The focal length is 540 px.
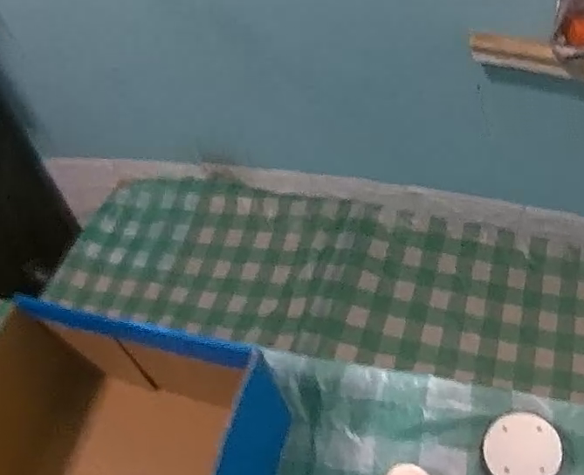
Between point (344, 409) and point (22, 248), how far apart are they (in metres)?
1.139

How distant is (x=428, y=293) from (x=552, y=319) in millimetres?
208

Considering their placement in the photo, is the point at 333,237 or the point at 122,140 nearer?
the point at 333,237

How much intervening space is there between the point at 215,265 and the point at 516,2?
2.206 ft

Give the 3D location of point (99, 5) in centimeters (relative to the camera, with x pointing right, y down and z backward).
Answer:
(-35.5, -42.6, -86.3)

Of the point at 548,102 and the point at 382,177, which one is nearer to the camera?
the point at 548,102

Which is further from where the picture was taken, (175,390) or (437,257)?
(437,257)

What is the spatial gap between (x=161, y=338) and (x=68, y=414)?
17.9 cm

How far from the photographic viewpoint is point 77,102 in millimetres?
1079

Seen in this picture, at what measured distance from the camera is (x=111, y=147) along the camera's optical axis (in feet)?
3.808

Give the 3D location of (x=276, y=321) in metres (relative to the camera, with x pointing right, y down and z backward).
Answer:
(-0.026, 0.135, -0.870)

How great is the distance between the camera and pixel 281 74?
863 millimetres

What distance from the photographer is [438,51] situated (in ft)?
2.382

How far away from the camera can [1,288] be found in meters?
1.206

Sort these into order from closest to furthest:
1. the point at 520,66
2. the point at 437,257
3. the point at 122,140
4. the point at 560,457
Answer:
1. the point at 560,457
2. the point at 520,66
3. the point at 437,257
4. the point at 122,140

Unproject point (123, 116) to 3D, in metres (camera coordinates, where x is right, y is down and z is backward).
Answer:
(-0.353, -0.260, -1.067)

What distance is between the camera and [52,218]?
4.413ft

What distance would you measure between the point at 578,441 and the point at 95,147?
44.59 inches

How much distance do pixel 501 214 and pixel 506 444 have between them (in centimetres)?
63.4

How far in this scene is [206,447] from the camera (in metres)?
0.397

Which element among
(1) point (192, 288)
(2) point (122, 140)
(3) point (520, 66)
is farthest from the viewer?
(2) point (122, 140)

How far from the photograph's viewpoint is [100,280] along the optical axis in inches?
40.56

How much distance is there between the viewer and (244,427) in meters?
0.304
